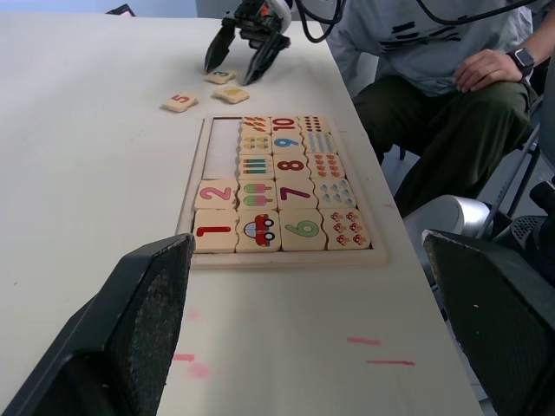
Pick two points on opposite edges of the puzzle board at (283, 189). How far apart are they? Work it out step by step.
True size ≈ 13.6 cm
Opposite edges: (185, 192), (361, 188)
Size in pixels = √((361 - 185)² + (192 - 188)²) = 176 px
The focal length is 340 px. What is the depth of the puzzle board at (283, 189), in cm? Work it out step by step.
Distance = focal length × true size / size in pixels = 340 × 13.6 / 176 = 26.3 cm
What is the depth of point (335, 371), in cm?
15.9
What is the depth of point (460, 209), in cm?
41.6
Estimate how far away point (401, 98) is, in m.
0.922
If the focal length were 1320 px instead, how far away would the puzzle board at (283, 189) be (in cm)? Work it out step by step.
Distance = focal length × true size / size in pixels = 1320 × 13.6 / 176 = 102.0 cm
